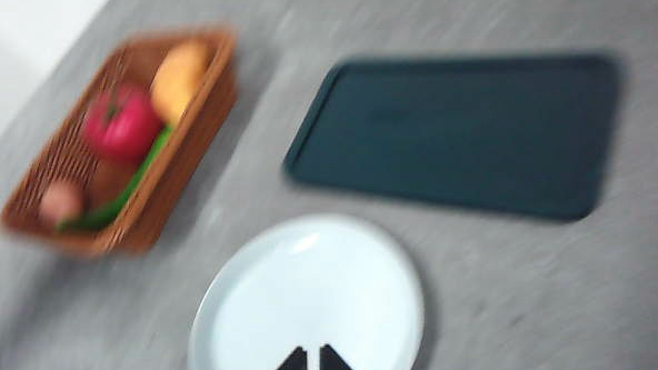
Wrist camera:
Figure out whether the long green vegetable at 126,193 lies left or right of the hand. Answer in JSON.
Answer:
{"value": "left"}
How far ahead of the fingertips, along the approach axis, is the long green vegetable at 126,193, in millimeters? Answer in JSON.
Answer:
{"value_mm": 381}
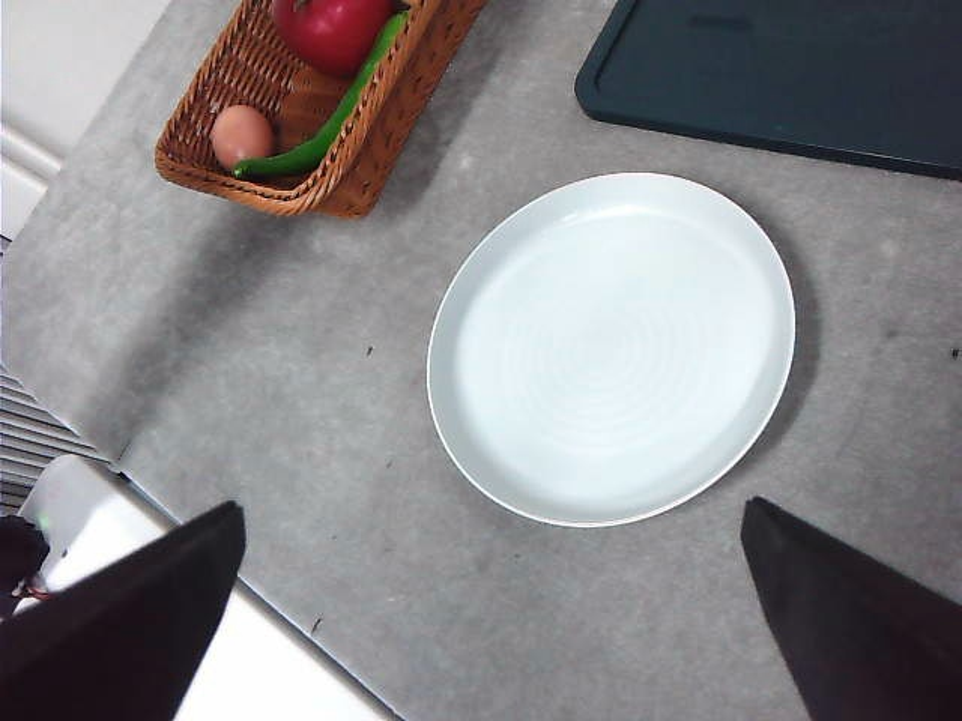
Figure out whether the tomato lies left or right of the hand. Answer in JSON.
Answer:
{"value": "left"}
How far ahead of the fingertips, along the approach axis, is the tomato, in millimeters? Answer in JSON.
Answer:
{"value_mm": 414}
